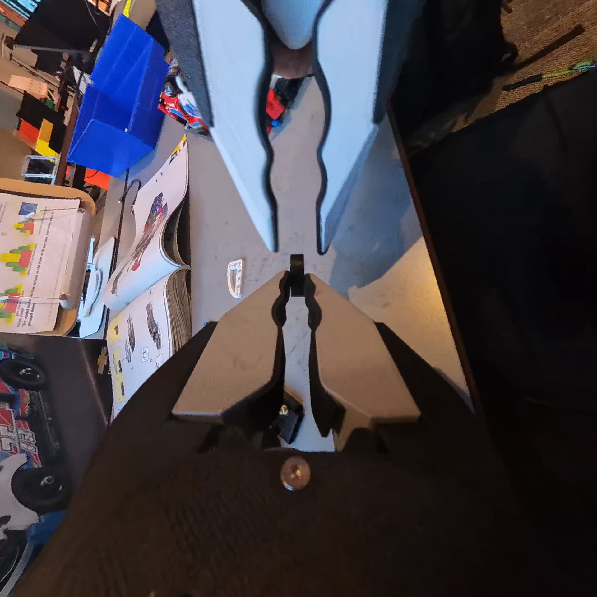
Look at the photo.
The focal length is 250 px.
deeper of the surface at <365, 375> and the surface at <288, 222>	The surface at <288, 222>.
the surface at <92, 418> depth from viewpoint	0.384 meters.
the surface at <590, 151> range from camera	0.173 meters.
